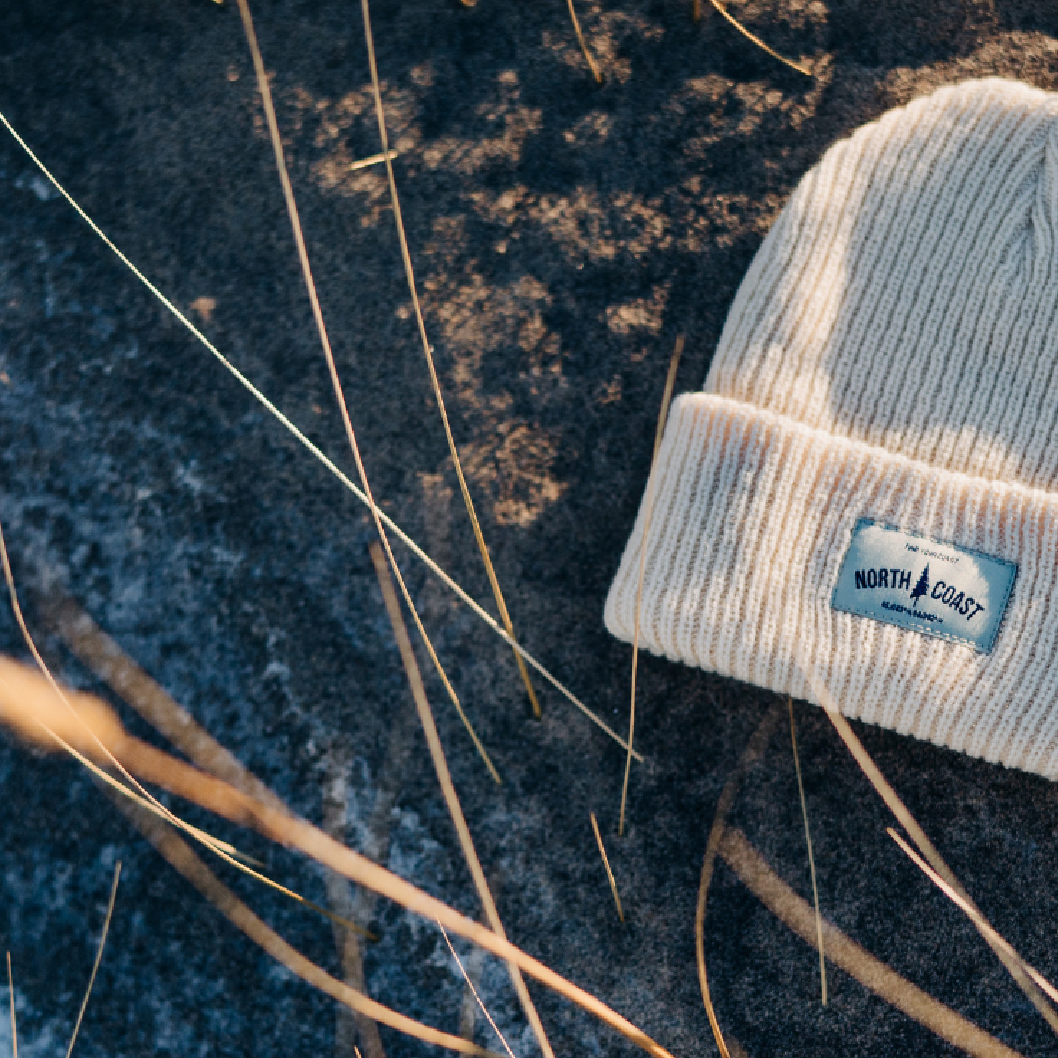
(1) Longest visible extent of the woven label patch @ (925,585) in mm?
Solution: Approximately 60 mm.
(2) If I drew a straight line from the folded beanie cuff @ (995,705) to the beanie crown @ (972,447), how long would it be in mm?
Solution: Approximately 93 mm.
